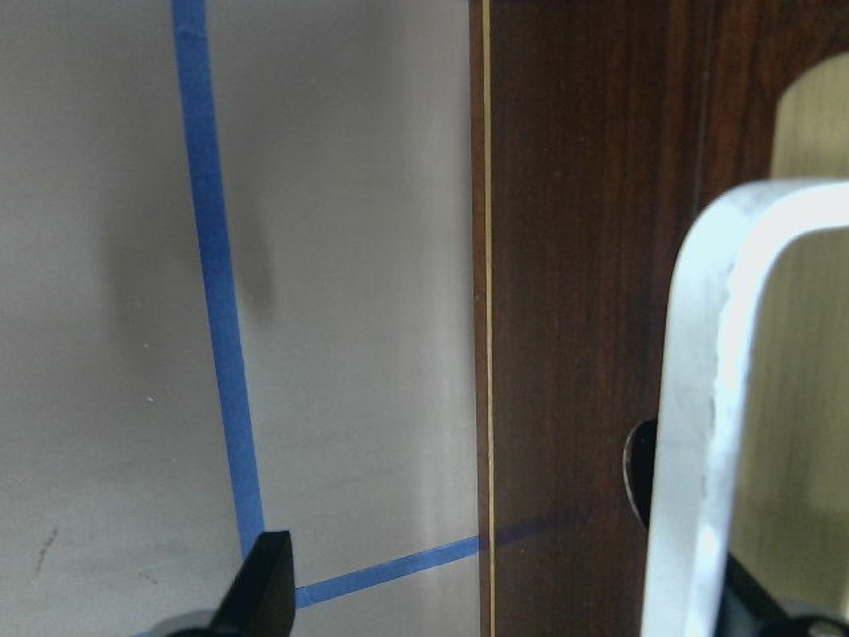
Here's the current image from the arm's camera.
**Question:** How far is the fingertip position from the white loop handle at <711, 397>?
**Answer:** 7.4cm.

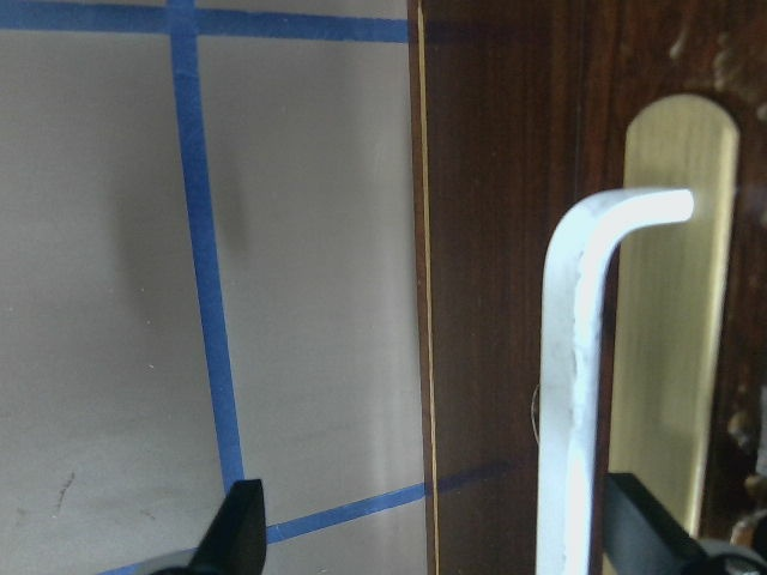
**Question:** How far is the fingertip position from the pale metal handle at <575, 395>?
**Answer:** 5.4cm.

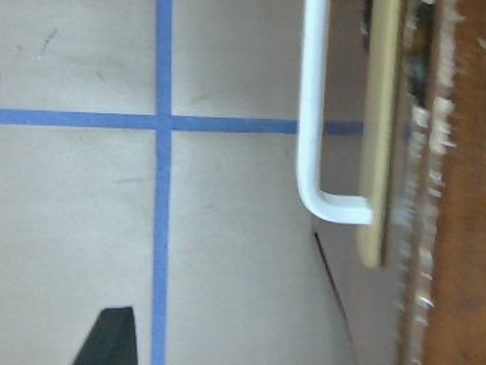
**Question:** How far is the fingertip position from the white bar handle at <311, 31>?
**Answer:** 13.2cm.

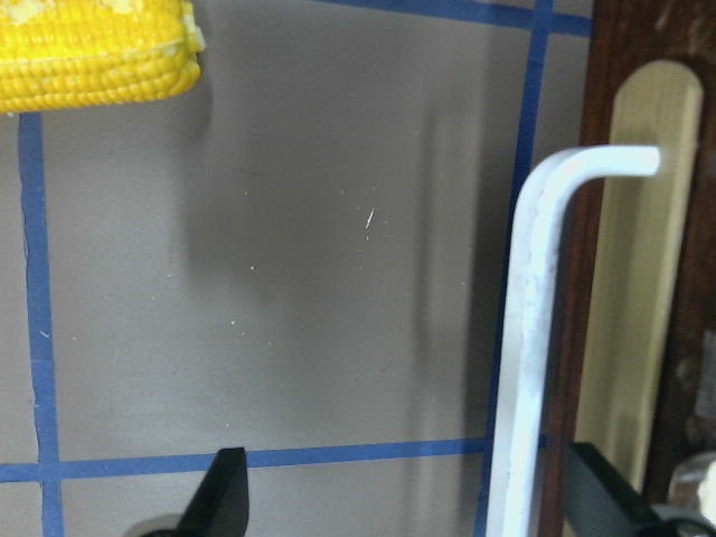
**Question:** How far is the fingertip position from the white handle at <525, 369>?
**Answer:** 4.9cm.

